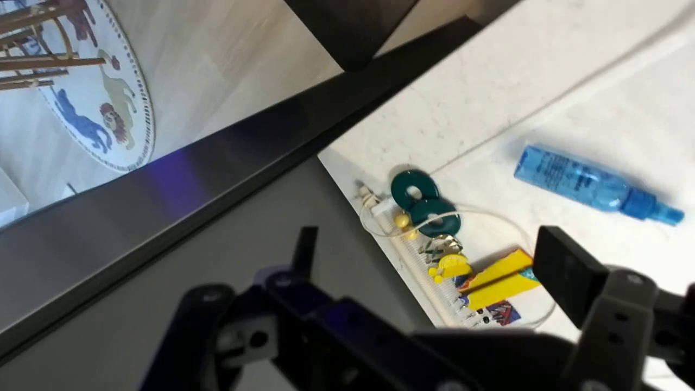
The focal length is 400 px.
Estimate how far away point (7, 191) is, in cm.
426.0
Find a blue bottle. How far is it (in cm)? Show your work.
Pixel: (561, 174)
Opposite edges: (594, 207), (608, 171)
Size in the image = √((608 - 594)² + (207 - 171)²) = 39 px
Actual size ≈ 3.1 cm
Distance = focal length · actual size / size in the image = 400 · 3.1 / 39 = 31.8 cm
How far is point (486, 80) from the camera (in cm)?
35.2
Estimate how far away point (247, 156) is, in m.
0.48
